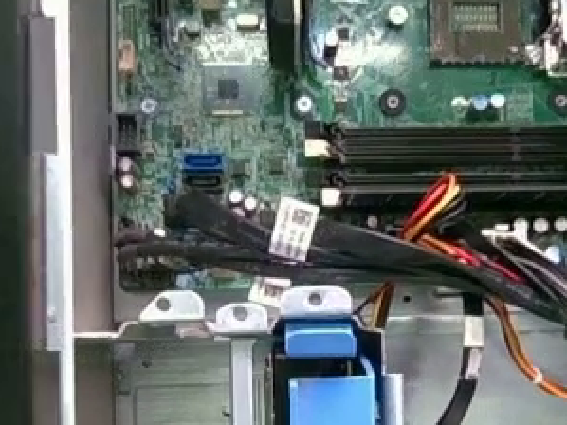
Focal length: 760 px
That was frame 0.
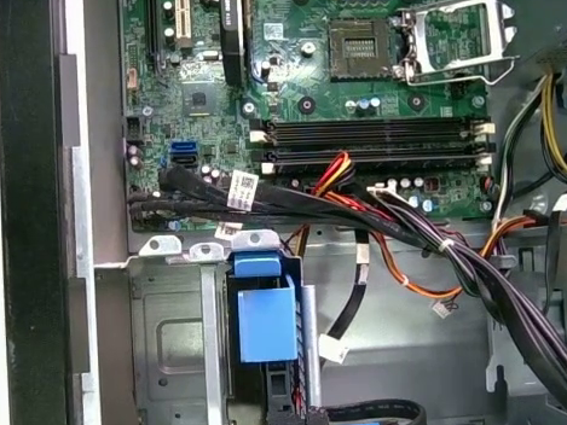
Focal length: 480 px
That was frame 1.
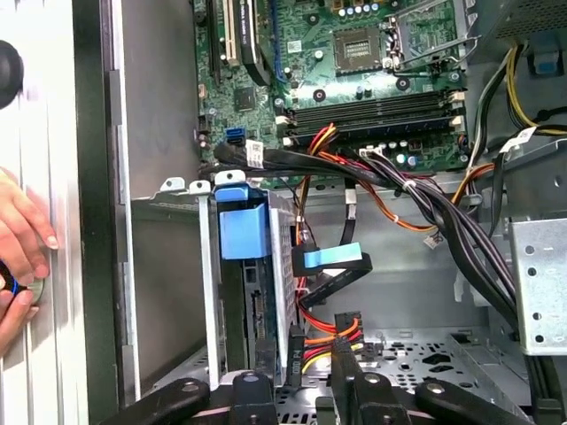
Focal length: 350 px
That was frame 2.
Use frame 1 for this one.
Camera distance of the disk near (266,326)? 17.2 centimetres
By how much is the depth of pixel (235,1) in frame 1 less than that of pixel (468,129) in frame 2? 5.1 centimetres
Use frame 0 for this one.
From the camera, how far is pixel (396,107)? 33.4 centimetres
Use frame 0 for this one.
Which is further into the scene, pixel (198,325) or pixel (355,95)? pixel (355,95)
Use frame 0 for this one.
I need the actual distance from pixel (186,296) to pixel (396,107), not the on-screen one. 18.2 centimetres
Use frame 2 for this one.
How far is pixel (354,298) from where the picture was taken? 32.9 centimetres
